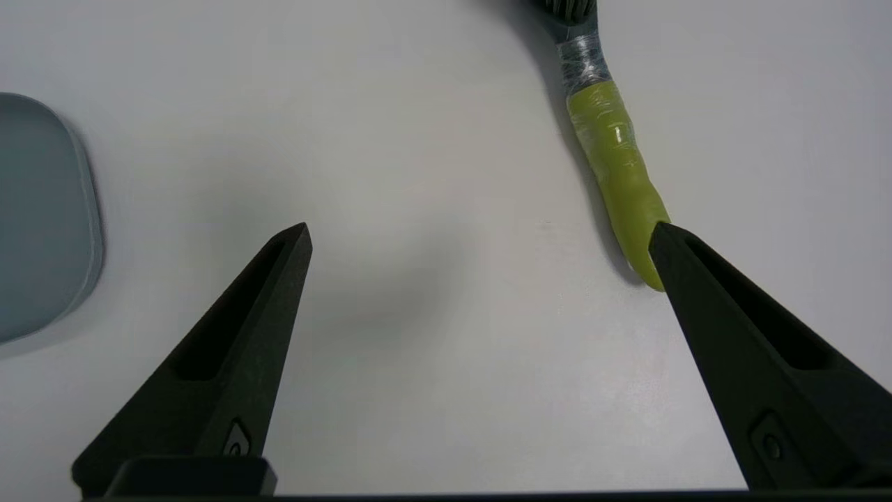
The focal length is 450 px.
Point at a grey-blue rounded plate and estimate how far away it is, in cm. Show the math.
Pixel: (41, 216)
Edges: (52, 111), (52, 322)
Span in the image = 322 - 111 = 211 px
Actual span: about 11.6 cm
Depth = focal length * actual span / span in the image = 450 * 11.6 / 211 = 24.7 cm
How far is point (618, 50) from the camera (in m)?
0.27
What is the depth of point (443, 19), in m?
0.27
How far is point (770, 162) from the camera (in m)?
0.26
